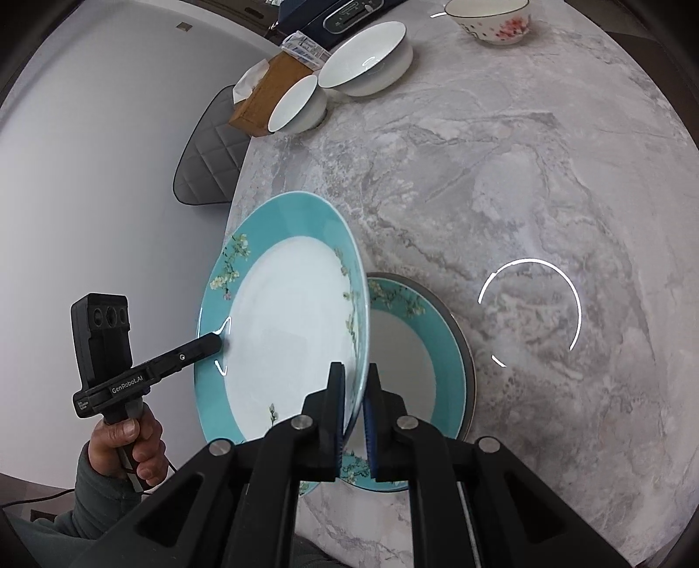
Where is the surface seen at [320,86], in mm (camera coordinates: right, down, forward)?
(-39, -292, 275)

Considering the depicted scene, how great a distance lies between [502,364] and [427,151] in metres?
0.20

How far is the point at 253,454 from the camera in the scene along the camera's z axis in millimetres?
66

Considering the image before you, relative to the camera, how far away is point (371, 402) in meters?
0.09

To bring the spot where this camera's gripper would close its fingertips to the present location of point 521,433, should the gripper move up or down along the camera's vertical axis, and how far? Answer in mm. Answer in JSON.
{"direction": "down", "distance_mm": 54}

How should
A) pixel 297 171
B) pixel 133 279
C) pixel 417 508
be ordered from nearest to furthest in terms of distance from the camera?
1. pixel 417 508
2. pixel 297 171
3. pixel 133 279

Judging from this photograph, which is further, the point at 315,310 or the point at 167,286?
the point at 167,286

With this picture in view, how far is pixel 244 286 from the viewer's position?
23.1 centimetres

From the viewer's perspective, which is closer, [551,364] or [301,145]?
[551,364]

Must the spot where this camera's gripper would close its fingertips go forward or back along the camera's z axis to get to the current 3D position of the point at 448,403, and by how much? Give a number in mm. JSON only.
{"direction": "forward", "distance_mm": 33}

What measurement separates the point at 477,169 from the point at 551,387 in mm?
180

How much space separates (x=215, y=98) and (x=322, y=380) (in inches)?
39.54

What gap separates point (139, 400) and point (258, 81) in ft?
2.05

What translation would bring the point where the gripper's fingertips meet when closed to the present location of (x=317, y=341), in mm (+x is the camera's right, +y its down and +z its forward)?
(-21, -13, 30)

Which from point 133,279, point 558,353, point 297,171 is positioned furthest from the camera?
point 133,279

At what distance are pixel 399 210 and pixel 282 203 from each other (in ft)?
0.37

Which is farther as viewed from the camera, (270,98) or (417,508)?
(270,98)

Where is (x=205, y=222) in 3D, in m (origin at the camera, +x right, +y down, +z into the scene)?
(-0.563, -0.310, 0.900)

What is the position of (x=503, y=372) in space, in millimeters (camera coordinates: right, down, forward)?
(106, 48, 159)

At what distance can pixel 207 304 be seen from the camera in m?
0.23

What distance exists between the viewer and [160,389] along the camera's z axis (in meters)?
0.73

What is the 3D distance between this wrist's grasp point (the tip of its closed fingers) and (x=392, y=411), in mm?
48

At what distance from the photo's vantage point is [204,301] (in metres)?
0.23

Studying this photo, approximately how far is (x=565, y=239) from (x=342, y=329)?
165mm

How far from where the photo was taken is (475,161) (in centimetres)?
19.0

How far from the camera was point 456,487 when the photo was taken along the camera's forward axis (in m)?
0.05

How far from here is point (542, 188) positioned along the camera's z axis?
15.1 centimetres
